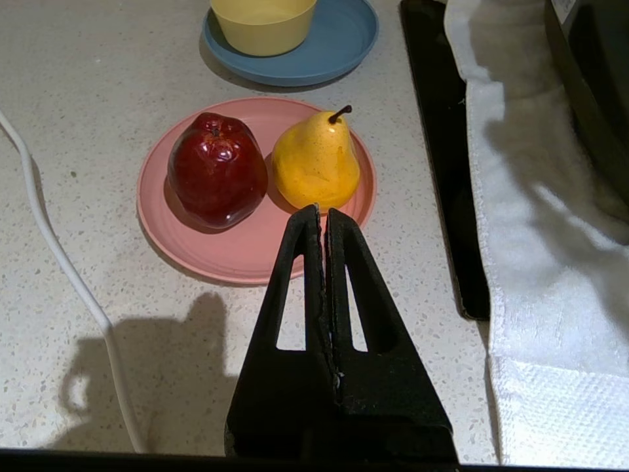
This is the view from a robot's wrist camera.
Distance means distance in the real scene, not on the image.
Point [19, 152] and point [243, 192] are 25.9 centimeters apart.
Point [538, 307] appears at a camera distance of 33.4 centimeters.
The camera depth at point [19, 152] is 39.8 centimeters.
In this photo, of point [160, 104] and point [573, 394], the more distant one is point [160, 104].
